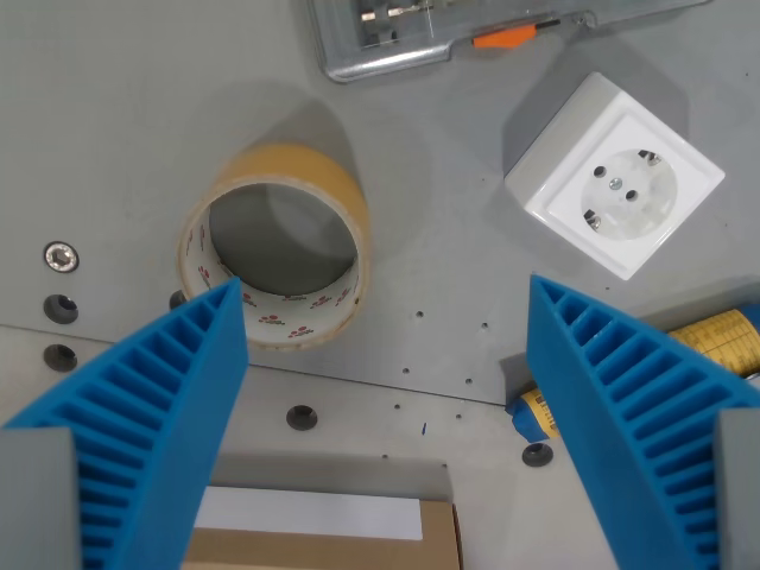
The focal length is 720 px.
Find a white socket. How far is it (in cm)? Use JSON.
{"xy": [608, 175], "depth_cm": 31.9}
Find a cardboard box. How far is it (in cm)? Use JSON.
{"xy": [217, 549], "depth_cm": 39.0}
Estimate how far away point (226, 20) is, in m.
0.321
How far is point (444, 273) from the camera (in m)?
0.376
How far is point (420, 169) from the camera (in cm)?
35.1
